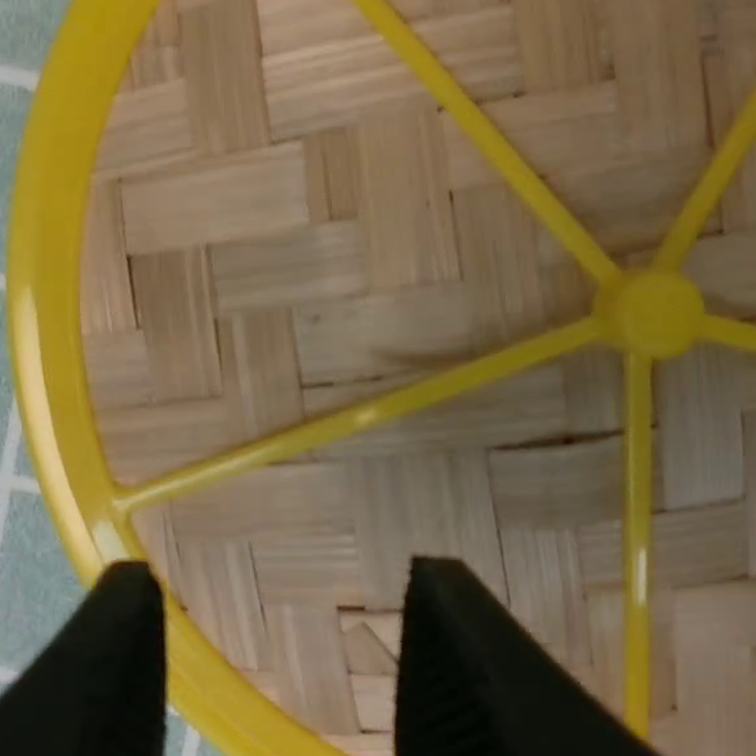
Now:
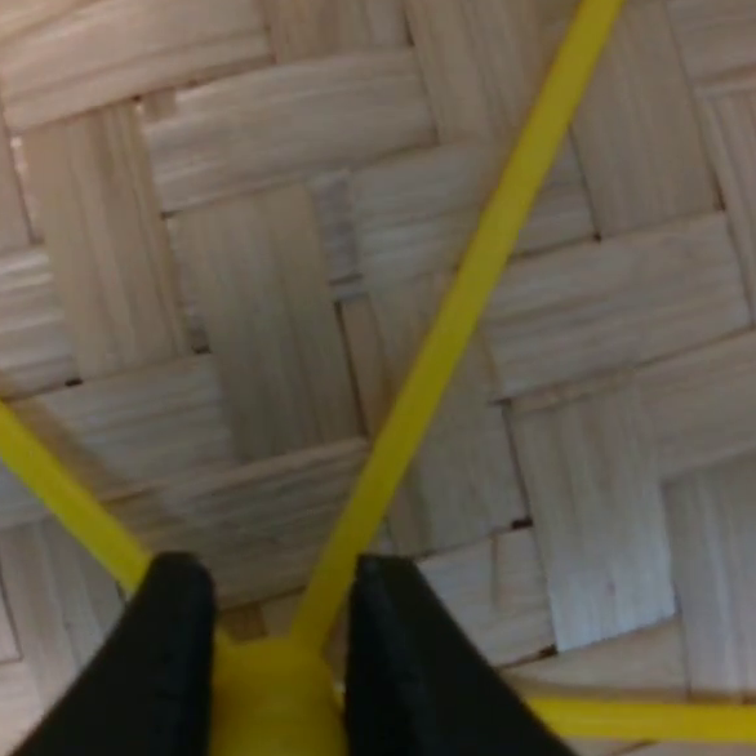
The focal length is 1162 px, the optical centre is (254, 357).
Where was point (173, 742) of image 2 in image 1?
on the gripper
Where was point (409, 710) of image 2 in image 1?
on the gripper
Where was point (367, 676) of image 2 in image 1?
on the gripper
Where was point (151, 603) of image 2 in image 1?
on the gripper
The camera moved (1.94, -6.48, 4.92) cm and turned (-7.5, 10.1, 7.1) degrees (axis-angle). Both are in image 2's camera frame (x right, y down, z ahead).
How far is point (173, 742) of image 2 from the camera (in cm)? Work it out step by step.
In image 1: it moves with the camera, so can't triangulate
Estimated depth ~ 8.3 cm
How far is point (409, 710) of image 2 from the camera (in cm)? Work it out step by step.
In image 1: it moves with the camera, so can't triangulate
Estimated depth ~ 8.6 cm
